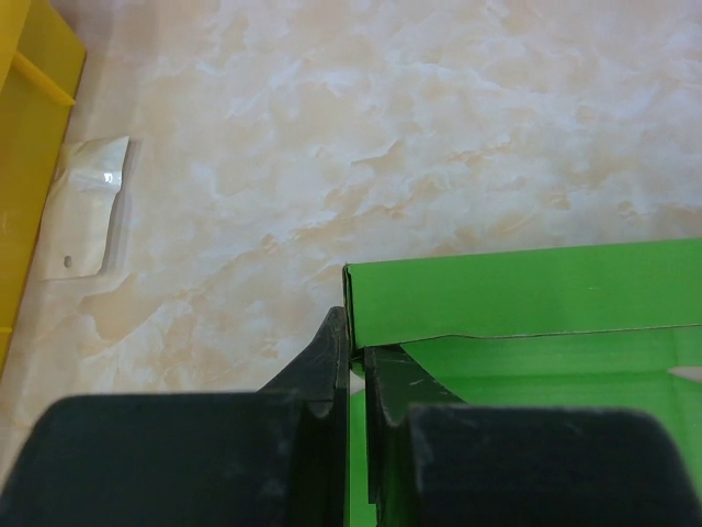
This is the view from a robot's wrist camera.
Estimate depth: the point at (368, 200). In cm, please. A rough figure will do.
21
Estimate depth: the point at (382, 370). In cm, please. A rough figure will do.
9
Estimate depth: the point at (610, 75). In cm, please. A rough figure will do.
21
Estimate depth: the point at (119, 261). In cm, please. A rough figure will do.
21
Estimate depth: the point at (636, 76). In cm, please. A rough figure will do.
21
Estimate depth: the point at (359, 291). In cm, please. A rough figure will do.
11
